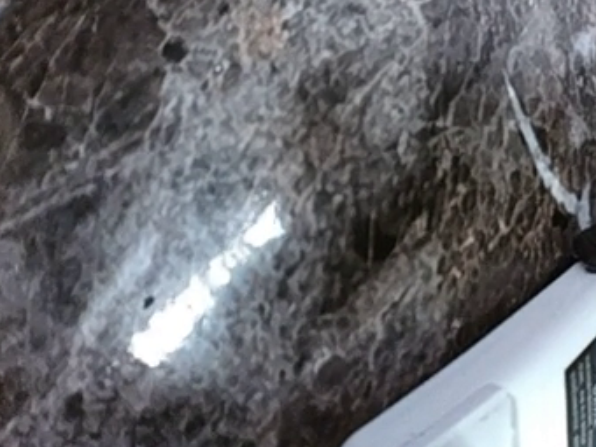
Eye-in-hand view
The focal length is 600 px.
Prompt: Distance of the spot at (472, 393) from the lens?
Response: 96 mm

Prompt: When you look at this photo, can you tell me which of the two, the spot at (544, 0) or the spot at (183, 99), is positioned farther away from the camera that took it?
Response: the spot at (544, 0)

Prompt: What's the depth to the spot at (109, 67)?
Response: 72 mm

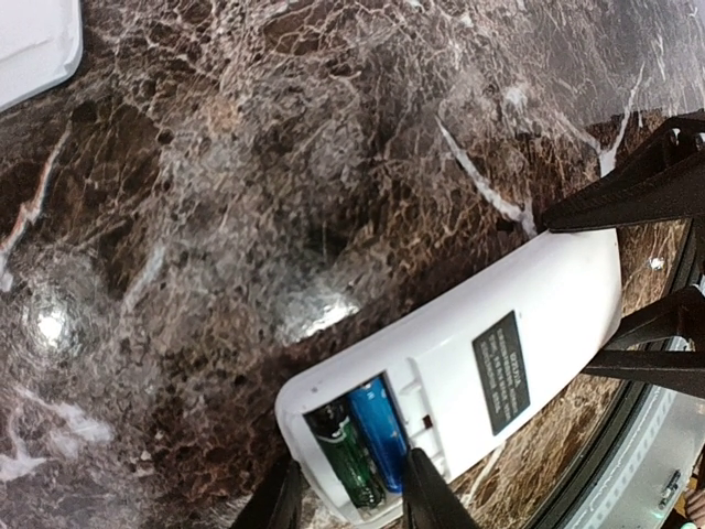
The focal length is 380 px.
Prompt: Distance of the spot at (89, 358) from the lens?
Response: 72 mm

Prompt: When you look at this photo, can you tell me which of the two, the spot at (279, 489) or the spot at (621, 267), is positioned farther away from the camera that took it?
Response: the spot at (621, 267)

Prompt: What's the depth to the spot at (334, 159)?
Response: 90 mm

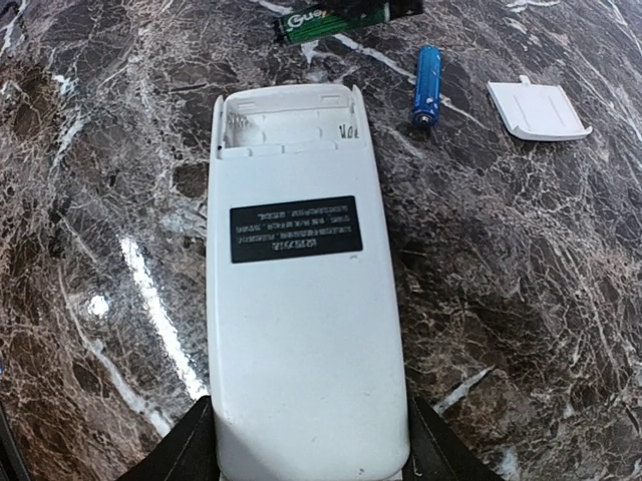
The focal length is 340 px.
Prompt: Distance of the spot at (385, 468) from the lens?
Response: 77 mm

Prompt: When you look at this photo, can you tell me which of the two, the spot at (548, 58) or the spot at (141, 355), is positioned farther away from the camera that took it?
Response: the spot at (548, 58)

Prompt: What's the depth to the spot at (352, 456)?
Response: 78 mm

